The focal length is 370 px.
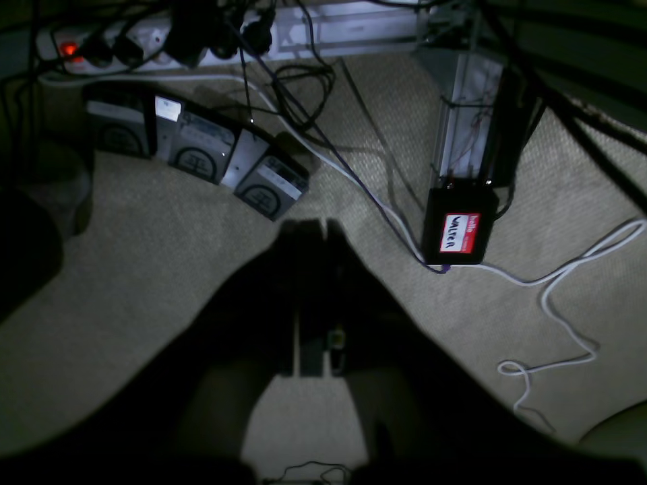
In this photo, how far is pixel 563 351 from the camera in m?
0.941

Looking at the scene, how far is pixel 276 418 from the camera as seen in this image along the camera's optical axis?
3.565 feet

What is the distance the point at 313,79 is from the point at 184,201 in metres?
0.308

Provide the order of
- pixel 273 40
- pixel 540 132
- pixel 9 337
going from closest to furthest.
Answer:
pixel 273 40, pixel 540 132, pixel 9 337

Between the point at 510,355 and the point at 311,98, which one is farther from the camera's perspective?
the point at 510,355

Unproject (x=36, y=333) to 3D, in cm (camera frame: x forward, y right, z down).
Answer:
(87.9, -72.2, 22.8)

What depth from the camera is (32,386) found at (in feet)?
3.316

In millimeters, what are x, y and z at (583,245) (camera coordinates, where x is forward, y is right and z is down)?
(760, 525, 6)

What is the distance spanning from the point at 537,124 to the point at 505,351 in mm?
578

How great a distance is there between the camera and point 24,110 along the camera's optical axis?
1.754ft

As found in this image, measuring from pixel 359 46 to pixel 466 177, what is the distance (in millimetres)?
258

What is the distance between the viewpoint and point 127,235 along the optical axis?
0.700 meters

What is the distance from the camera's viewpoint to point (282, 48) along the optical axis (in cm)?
46.5

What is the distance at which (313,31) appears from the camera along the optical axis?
1.495 feet

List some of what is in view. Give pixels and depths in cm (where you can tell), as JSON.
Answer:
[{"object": "white cable", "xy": [569, 271]}, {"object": "red label", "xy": [459, 230], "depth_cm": 60.7}, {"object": "power strip", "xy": [142, 40], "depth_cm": 42.6}]

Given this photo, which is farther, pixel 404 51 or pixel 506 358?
pixel 506 358

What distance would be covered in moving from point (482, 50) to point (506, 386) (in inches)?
36.03

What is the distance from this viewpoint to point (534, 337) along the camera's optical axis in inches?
36.04
